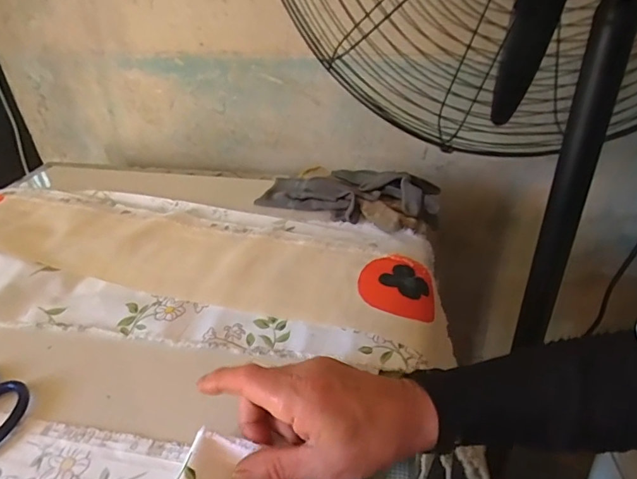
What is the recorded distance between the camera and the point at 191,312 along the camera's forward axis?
46.5cm

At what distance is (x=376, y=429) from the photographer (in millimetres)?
290

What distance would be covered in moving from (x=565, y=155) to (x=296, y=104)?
18.11 inches

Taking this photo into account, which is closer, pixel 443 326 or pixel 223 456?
pixel 223 456

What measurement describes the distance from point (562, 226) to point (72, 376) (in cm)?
50.6

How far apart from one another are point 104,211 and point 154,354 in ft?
0.98

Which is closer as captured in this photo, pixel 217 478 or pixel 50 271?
pixel 217 478

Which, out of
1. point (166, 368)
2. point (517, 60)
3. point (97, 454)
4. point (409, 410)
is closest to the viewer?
point (409, 410)

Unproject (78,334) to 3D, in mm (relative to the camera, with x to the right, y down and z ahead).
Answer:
(-230, 91, 452)

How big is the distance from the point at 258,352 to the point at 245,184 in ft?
1.21

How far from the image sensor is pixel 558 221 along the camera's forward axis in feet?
1.62

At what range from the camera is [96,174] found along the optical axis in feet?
2.56

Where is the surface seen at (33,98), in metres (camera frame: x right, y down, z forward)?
(-0.543, -0.269, 0.909)

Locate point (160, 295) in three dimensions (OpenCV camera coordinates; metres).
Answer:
(-0.163, 0.058, 0.486)

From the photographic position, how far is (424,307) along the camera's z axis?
466 mm

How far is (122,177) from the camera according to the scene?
0.78 metres

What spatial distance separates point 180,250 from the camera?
1.806 feet

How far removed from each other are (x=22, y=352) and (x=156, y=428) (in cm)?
17.3

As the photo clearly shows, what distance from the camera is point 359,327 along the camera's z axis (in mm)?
431

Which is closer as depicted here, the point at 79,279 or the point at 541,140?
the point at 79,279

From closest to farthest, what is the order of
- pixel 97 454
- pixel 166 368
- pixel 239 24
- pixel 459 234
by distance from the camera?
pixel 97 454
pixel 166 368
pixel 239 24
pixel 459 234

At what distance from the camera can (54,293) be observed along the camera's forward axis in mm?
496

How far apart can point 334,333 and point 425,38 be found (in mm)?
330
